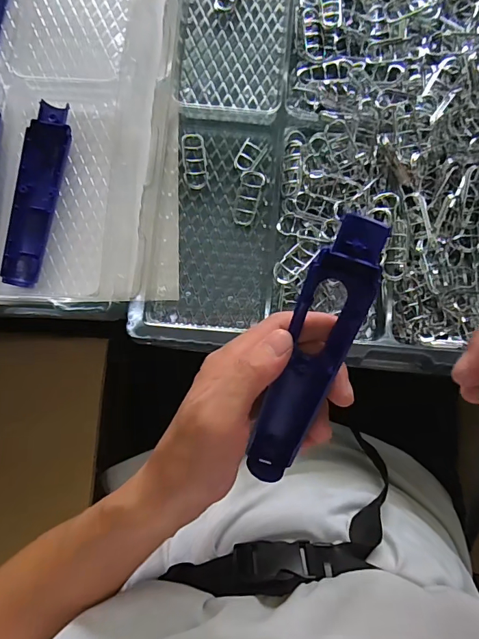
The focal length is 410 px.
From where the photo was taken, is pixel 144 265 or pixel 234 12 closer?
pixel 144 265

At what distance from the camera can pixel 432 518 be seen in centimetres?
42.3

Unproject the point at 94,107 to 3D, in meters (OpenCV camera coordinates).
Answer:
(-0.140, -0.204, 0.399)

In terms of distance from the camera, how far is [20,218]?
0.375 metres

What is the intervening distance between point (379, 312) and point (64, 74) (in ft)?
1.237

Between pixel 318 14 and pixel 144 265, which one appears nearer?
pixel 144 265

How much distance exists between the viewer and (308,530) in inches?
12.63

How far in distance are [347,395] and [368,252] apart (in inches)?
3.44

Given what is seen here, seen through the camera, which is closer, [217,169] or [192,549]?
[192,549]

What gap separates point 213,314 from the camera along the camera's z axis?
1.230 ft

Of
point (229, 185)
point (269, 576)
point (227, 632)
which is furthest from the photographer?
point (229, 185)

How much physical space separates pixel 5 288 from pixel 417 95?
41.0 centimetres

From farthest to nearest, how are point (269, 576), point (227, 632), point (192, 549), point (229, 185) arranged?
point (229, 185) → point (192, 549) → point (269, 576) → point (227, 632)

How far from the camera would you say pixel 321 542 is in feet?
1.044

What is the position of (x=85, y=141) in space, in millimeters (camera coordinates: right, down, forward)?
(-149, -171, 399)

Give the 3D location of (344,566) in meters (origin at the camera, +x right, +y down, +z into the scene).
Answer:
(0.079, 0.184, 0.310)

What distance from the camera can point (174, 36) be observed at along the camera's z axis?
1.261ft

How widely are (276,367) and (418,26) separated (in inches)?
14.69

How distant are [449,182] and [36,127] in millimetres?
372

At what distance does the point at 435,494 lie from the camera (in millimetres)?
457

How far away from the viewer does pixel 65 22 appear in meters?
0.406

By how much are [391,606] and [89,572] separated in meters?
0.194

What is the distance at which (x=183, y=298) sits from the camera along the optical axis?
37.6 cm
